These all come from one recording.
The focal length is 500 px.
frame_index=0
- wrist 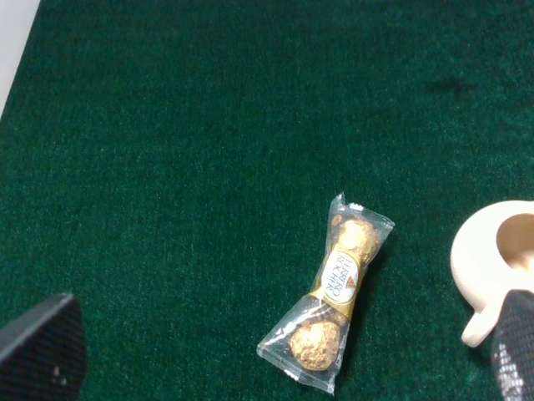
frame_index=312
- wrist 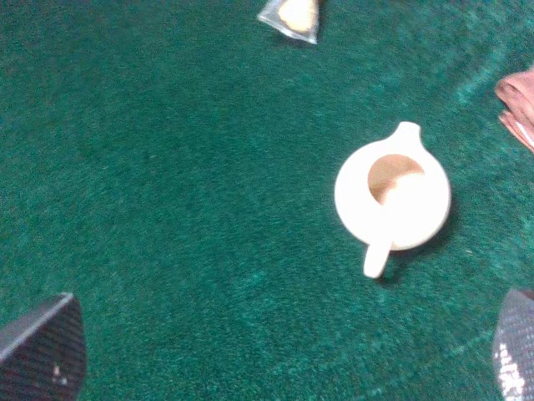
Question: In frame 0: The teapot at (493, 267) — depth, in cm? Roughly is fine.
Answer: 33 centimetres

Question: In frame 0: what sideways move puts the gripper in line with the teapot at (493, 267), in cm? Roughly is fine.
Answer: 14 centimetres to the right

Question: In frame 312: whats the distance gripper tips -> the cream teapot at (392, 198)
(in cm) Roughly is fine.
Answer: 33 centimetres

